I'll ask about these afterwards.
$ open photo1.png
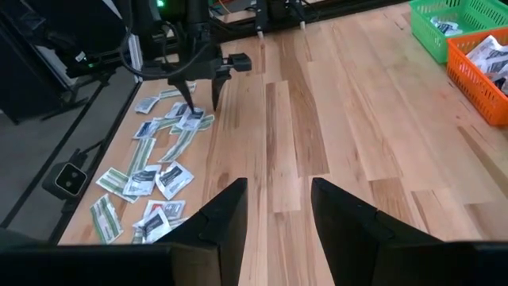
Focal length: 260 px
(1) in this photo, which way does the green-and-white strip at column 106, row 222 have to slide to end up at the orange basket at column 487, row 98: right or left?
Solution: right
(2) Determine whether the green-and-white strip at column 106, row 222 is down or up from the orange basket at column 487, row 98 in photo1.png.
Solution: down
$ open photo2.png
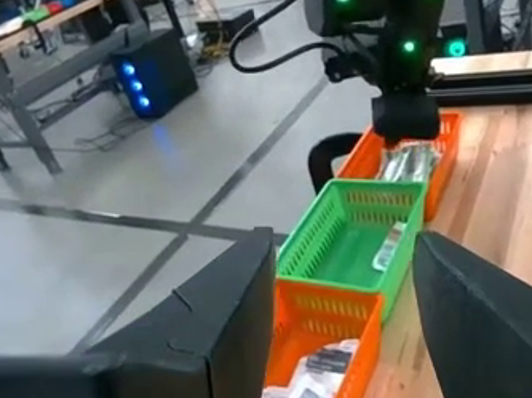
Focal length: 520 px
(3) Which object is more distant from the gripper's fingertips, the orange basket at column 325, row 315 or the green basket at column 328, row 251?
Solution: green basket
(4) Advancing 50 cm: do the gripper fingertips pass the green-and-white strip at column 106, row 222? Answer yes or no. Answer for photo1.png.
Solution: Yes.
